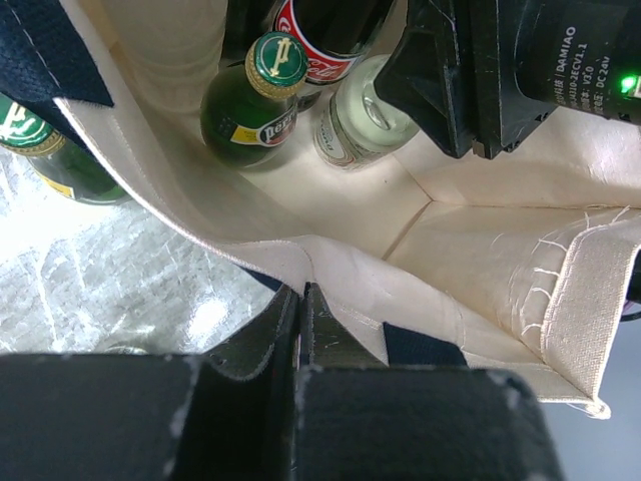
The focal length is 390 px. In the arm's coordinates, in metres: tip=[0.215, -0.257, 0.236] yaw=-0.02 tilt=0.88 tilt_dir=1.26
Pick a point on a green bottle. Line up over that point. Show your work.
Green bottle: at (247, 110)
Where the gripper would land: (235, 251)
Offset right in the picture ~ -0.010 m (as if seen from straight overhead; perspective puts the point's pixel right of the landing spot)
Offset up in the picture ~ 0.089 m
Picture right, in the arm's axes = (cos(yaw), sin(yaw)) = (cos(-0.02), sin(-0.02)) = (1.000, -0.020)
Picture up, in the arm's axes = (-sin(yaw), cos(yaw)) = (0.020, 1.000)
Move = offset right * picture right + offset up * picture up = -0.010 * (1.000, -0.020) + 0.089 * (0.020, 1.000) = (-0.008, 0.089) m
New position = tip + move = (0.215, -0.257) + (-0.008, 0.089) = (0.207, -0.168) m
Distance to move = sqrt((-0.008)**2 + 0.089**2) = 0.089 m
Lined up before the move (within 0.02 m)? 0.089 >= 0.02, so no
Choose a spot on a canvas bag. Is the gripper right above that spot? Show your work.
Canvas bag: at (502, 258)
Where the gripper would land: (235, 251)
Offset right in the picture ~ 0.134 m
Offset up in the picture ~ 0.007 m
Picture right, in the arm's axes = (cos(yaw), sin(yaw)) = (cos(-0.02), sin(-0.02)) = (1.000, -0.020)
Picture up, in the arm's axes = (-sin(yaw), cos(yaw)) = (0.020, 1.000)
Move = offset right * picture right + offset up * picture up = 0.134 * (1.000, -0.020) + 0.007 * (0.020, 1.000) = (0.134, 0.004) m
New position = tip + move = (0.215, -0.257) + (0.134, 0.004) = (0.349, -0.253) m
Distance to move = sqrt(0.134**2 + 0.004**2) = 0.134 m
Lined up (within 0.02 m)? 0.134 >= 0.02, so no
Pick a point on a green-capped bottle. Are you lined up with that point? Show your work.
Green-capped bottle: at (70, 170)
Where the gripper would land: (235, 251)
Offset right in the picture ~ -0.098 m
Offset up in the picture ~ 0.051 m
Picture right, in the arm's axes = (cos(yaw), sin(yaw)) = (cos(-0.02), sin(-0.02)) = (1.000, -0.020)
Picture up, in the arm's axes = (-sin(yaw), cos(yaw)) = (0.020, 1.000)
Move = offset right * picture right + offset up * picture up = -0.098 * (1.000, -0.020) + 0.051 * (0.020, 1.000) = (-0.097, 0.053) m
New position = tip + move = (0.215, -0.257) + (-0.097, 0.053) = (0.118, -0.204) m
Distance to move = sqrt((-0.097)**2 + 0.053**2) = 0.111 m
Lined up (within 0.02 m)? 0.111 >= 0.02, so no
